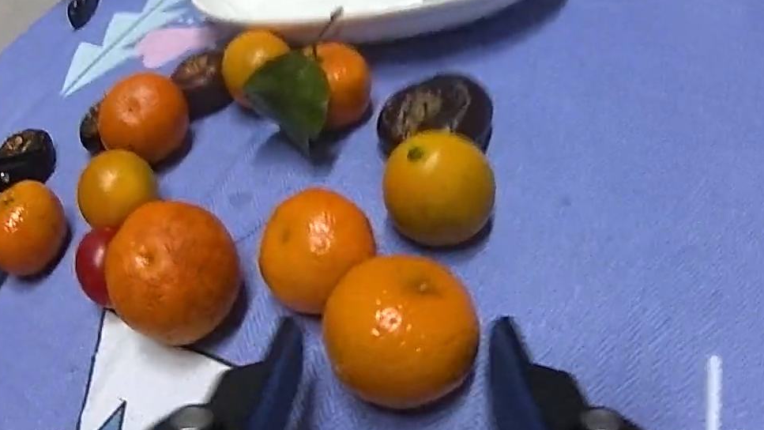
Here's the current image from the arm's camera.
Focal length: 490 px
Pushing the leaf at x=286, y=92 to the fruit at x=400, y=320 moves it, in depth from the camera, closer
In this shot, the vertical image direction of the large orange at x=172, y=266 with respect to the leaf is down.
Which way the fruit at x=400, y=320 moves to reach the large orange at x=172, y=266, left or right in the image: left.
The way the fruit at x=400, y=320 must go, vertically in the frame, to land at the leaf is up.
